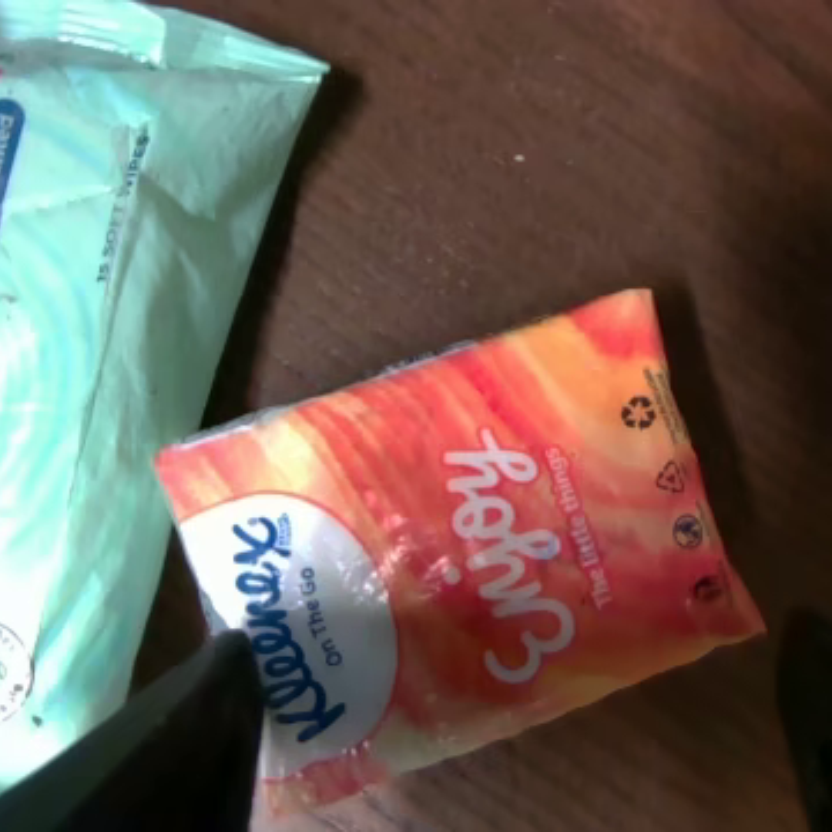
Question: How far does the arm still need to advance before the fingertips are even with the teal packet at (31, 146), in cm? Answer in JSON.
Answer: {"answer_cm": 3.5}

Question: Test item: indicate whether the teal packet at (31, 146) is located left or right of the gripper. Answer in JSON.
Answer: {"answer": "left"}

